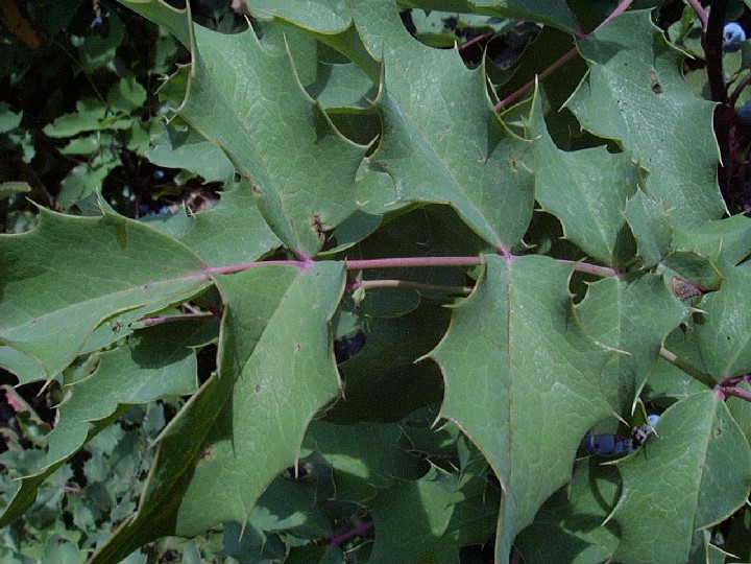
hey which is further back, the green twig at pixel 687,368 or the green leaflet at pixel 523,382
The green twig is the farther one.
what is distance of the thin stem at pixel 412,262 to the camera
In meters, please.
The depth is 0.248 meters.
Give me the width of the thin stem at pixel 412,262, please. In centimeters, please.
Maybe 0.2 centimeters.
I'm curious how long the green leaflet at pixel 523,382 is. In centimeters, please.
About 5.9 centimeters.
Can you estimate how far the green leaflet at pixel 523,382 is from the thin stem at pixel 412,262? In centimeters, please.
It's about 3.7 centimeters.
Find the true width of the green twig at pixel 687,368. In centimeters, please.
Just about 0.2 centimeters.
